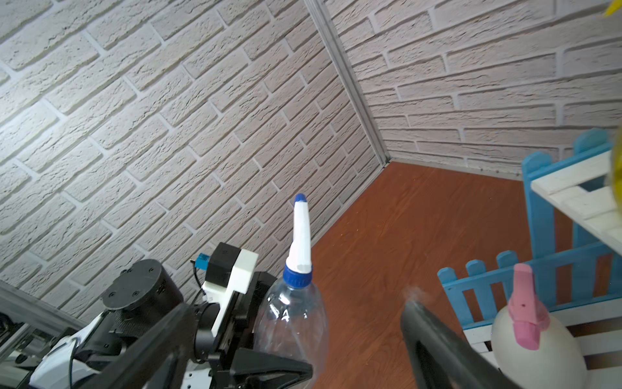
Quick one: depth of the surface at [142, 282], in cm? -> around 23.3 cm
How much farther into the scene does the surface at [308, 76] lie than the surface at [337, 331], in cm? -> around 18.1 cm
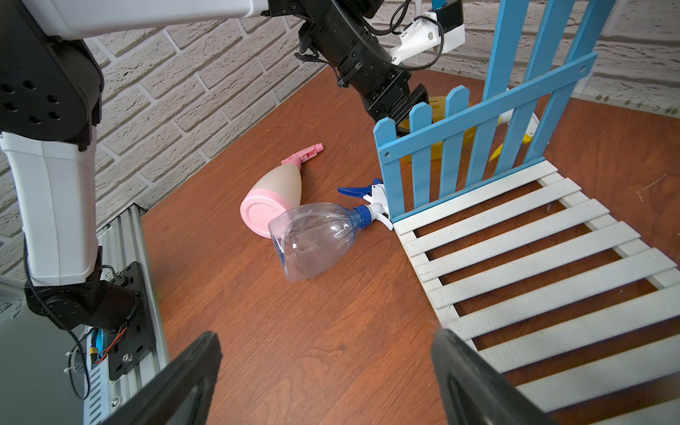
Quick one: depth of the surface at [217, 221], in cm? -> around 49.6 cm
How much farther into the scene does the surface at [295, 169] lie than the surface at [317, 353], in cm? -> around 15.6 cm
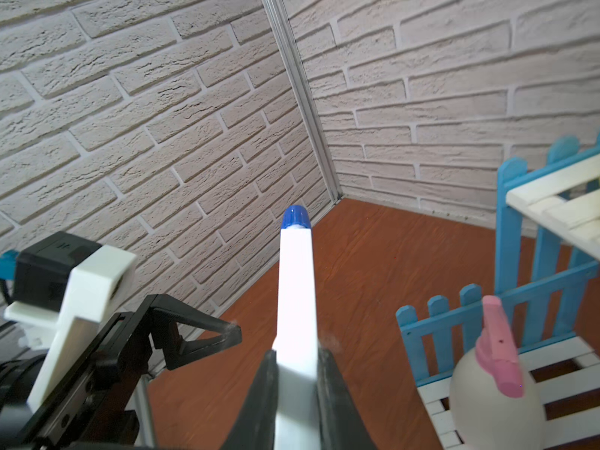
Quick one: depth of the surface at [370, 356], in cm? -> around 43.6 cm
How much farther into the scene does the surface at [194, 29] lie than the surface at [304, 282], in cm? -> around 43.3 cm
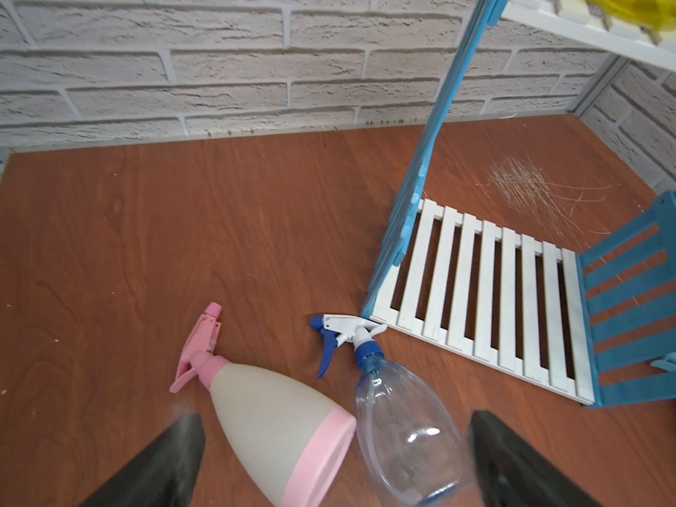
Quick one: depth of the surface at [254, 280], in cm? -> around 36.5 cm
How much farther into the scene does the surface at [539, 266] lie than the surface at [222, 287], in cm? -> around 7.3 cm
